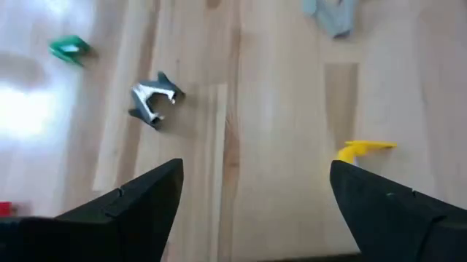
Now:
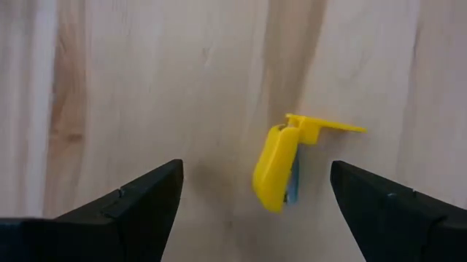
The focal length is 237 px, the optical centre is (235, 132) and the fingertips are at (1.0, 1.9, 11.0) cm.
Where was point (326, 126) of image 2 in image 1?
[370, 145]
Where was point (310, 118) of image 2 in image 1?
[358, 141]
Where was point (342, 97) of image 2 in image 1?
[379, 129]
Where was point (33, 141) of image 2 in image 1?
[216, 168]
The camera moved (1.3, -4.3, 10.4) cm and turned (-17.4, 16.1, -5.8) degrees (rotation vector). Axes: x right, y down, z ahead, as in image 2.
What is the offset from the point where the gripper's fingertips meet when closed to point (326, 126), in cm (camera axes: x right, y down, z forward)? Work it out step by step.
In image 1: (370, 145)
Lens distortion: small
With the camera's turn undone = (370, 145) rotated by (17.4, -16.1, 5.8) degrees = (295, 83)
Parallax in y = 83 − 126 = -43 px
Pixels from centre = 83 − 132 = -49 px
Depth = (focal length × move down − pixels from centre × move ahead) / parallax = (237 × (-4.3) − (-49) × 10.4) / (-43) = (-1019.1 − (-509.6)) / (-43) = -509.5 / (-43) = 11.8 cm
Right of the camera = (x − centre x) × depth / focal length = (326 − 235) × 11.8 / 237 = 4.5 cm
Down from the camera = (y − centre y) × depth / focal length = (126 − 132) × 11.8 / 237 = -0.3 cm
Offset = (right, down, depth) − fingertips = (4.5, -0.3, 11.8) − (1.0, 1.9, 11.0) = (3.5, -2.2, 0.8) cm
Would closing now pinch that exact spot? no
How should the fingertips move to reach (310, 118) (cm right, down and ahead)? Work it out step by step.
In image 1: (358, 141)
Lens distortion: small
With the camera's turn undone = (358, 141) rotated by (17.4, -16.1, 5.8) degrees = (286, 78)
Parallax in y = 78 − 118 = -40 px
Pixels from centre = 78 − 132 = -54 px
Depth = (focal length × move down − pixels from centre × move ahead) / parallax = (237 × (-4.3) − (-54) × 10.4) / (-40) = (-1019.1 − (-561.6)) / (-40) = -457.5 / (-40) = 11.4 cm
Right of the camera = (x − centre x) × depth / focal length = (310 − 235) × 11.4 / 237 = 3.6 cm
Down from the camera = (y − centre y) × depth / focal length = (118 − 132) × 11.4 / 237 = -0.7 cm
Offset = (right, down, depth) − fingertips = (3.6, -0.7, 11.4) − (1.0, 1.9, 11.0) = (2.6, -2.6, 0.4) cm
Would closing now pinch that exact spot? no
